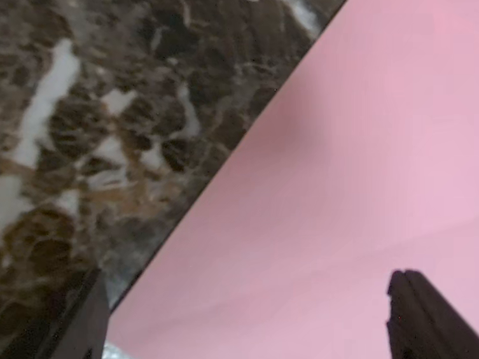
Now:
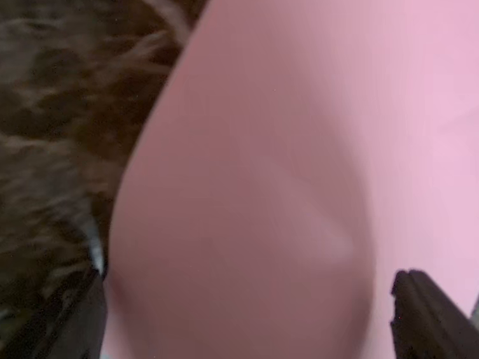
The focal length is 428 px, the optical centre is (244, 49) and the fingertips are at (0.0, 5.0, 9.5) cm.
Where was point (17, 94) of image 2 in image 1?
[240, 118]
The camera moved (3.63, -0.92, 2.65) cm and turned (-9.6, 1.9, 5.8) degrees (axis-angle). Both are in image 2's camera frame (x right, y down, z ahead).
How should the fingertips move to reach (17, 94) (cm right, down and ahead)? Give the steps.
Match in image 1: (240, 118)
Lens distortion: small
With the camera's turn undone = (240, 118) rotated by (9.6, -1.9, -5.8) degrees = (229, 47)
Disparity in x = 229 − 17 = 212 px
Pixels from centre = 229 − 244 = -15 px
Depth = (focal length × move right − pixels from centre × move ahead) / disparity = (428 × 3.63 − (-15) × 2.65) / 212 = (1553.64 − (-39.75)) / 212 = 1593.39 / 212 = 7.5 cm
Right of the camera = (x − centre x) × depth / focal length = (17 − 244) × 7.5 / 428 = -4.0 cm
Down from the camera = (y − centre y) × depth / focal length = (94 − 49) × 7.5 / 428 = 0.8 cm
From the fingertips = (right, down, depth) − fingertips = (-4.0, 0.8, 7.5) − (0.0, 5.0, 9.5) = (-4.0, -4.2, -2.0) cm
If I closed now, would that point be between the fingertips? no
